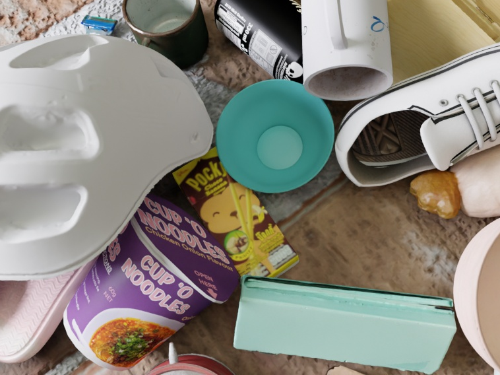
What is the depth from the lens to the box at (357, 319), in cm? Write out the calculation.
Opposite edges: (238, 308), (453, 337)
Real span across the view ~ 19.5 cm
Span in the image = sqrt((453 - 238)**2 + (337 - 308)**2) = 217 px
Focal length ~ 610 px
Distance from the camera = focal length * real span / span in the image = 610 * 19.5 / 217 = 54.8 cm
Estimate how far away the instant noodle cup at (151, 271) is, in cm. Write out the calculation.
Opposite edges: (201, 224), (92, 361)
Real span across the view ~ 15.6 cm
Span in the image = sqrt((201 - 92)**2 + (361 - 224)**2) = 175 px
Distance from the camera = focal length * real span / span in the image = 610 * 15.6 / 175 = 54.4 cm
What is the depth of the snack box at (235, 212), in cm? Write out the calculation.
Opposite edges: (195, 159), (276, 276)
Real span across the view ~ 14.5 cm
Span in the image = sqrt((276 - 195)**2 + (276 - 159)**2) = 142 px
Distance from the camera = focal length * real span / span in the image = 610 * 14.5 / 142 = 62.3 cm
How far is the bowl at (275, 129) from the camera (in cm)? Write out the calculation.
Opposite edges: (215, 136), (334, 136)
Real span across the view ~ 12.5 cm
Span in the image = 334 - 215 = 119 px
Distance from the camera = focal length * real span / span in the image = 610 * 12.5 / 119 = 64.1 cm
